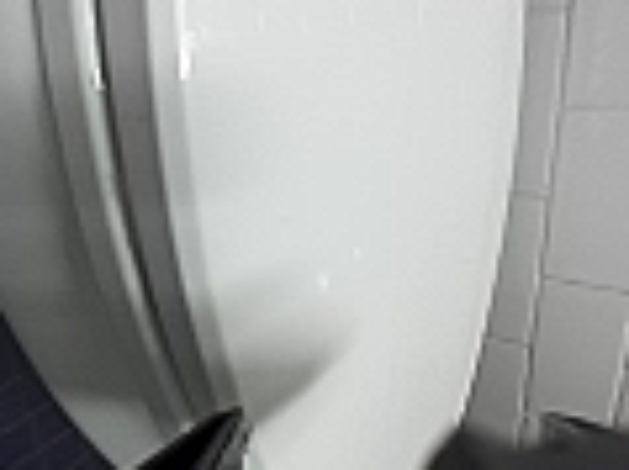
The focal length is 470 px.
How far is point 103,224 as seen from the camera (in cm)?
12.6

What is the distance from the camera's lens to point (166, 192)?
118 millimetres

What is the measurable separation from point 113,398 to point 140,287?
0.224ft

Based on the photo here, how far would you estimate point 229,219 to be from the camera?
0.134 metres

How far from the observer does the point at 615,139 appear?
39.5 cm

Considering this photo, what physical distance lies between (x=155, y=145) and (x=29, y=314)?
92 mm

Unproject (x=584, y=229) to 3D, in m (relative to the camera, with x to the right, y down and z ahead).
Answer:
(0.239, -0.005, 0.428)

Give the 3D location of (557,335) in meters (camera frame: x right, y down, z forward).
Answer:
(0.238, 0.099, 0.469)

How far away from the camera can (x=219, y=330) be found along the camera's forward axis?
0.136m

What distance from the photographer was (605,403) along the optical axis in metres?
0.462

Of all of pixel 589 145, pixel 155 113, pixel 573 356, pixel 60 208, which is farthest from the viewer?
pixel 573 356

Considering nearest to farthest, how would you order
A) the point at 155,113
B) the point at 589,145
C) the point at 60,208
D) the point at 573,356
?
the point at 155,113
the point at 60,208
the point at 589,145
the point at 573,356

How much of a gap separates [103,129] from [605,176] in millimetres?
415

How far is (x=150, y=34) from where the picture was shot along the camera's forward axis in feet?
0.355

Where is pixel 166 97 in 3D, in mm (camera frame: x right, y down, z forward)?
(-35, -33, 113)

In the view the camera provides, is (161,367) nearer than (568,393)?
Yes

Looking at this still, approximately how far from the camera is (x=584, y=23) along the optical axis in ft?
1.260

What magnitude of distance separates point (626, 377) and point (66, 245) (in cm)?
49.2

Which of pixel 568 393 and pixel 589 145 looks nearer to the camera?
pixel 589 145

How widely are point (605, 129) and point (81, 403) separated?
422 mm

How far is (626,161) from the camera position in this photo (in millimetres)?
394

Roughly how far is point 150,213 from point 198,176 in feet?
0.051
